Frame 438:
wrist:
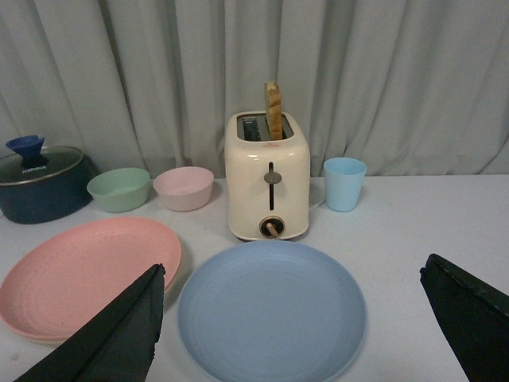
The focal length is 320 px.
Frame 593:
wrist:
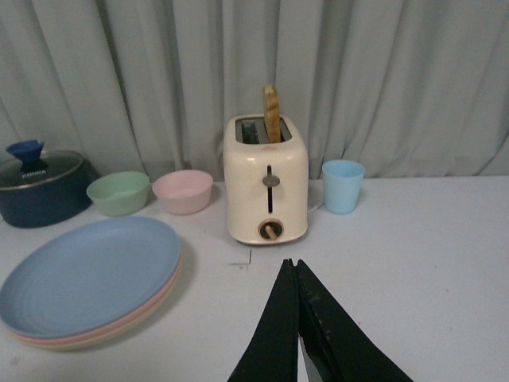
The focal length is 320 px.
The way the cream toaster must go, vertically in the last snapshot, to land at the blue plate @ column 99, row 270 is down.
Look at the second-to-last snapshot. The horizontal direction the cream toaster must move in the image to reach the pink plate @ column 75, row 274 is left.
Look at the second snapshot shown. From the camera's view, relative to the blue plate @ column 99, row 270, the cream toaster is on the right.
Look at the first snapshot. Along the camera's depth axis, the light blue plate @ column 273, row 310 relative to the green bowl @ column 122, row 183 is closer.
